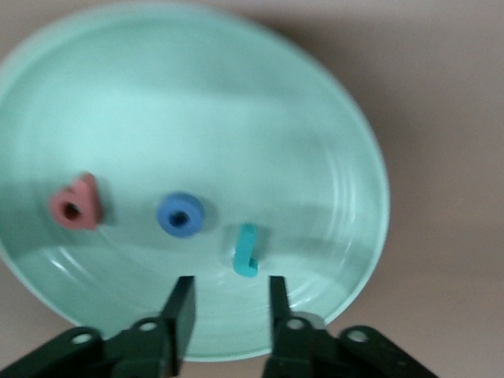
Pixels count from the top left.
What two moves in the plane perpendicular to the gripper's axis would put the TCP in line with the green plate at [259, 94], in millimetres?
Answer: Right by 13 millimetres and up by 93 millimetres
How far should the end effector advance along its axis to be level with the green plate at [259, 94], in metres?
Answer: 0.009 metres
